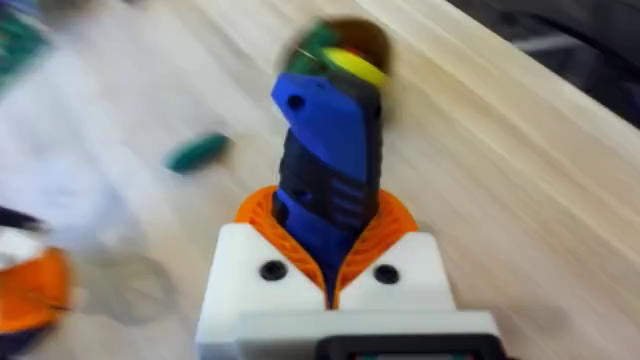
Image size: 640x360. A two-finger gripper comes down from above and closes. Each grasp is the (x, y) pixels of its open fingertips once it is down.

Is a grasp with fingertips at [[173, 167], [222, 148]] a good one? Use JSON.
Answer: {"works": false, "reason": "too_narrow"}

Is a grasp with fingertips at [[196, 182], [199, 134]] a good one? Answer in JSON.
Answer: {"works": true}

